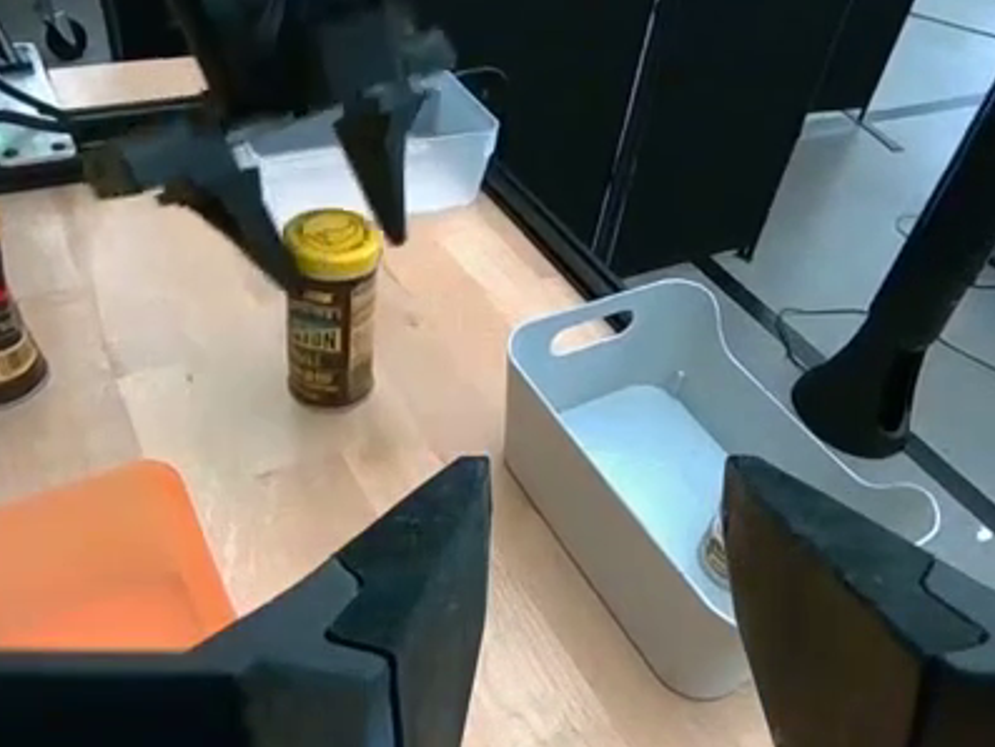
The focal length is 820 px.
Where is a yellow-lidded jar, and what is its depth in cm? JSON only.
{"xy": [332, 239], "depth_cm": 40.3}
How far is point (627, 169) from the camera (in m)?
1.735
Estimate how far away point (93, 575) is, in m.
0.361
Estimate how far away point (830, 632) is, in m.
0.073
